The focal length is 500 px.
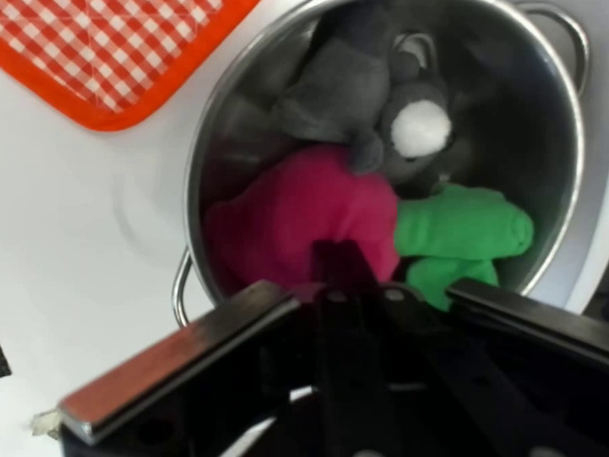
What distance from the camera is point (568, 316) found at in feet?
0.40

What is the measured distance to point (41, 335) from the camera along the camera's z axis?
0.20 metres

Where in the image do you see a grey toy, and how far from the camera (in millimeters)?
(341,91), 164 millimeters

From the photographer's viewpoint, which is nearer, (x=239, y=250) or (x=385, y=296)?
(x=385, y=296)

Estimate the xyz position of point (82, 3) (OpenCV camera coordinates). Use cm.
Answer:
(-7.6, -7.7, 16.3)

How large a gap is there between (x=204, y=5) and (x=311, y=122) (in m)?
0.06

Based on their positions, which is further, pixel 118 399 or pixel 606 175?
pixel 606 175

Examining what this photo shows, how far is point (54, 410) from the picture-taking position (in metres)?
0.21

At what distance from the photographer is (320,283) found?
14.6 cm

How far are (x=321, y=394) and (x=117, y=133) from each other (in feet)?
0.45

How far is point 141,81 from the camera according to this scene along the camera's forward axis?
0.18 meters

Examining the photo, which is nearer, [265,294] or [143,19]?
[265,294]

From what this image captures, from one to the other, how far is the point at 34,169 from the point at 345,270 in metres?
0.12

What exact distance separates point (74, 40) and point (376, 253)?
12.8 centimetres

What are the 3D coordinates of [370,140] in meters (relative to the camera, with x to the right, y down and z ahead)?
(0.021, -0.029, 0.166)

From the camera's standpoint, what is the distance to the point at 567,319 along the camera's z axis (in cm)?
12.0

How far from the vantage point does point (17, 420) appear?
211 mm

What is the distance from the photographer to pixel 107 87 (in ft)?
0.57

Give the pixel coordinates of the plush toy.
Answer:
[307, 210]
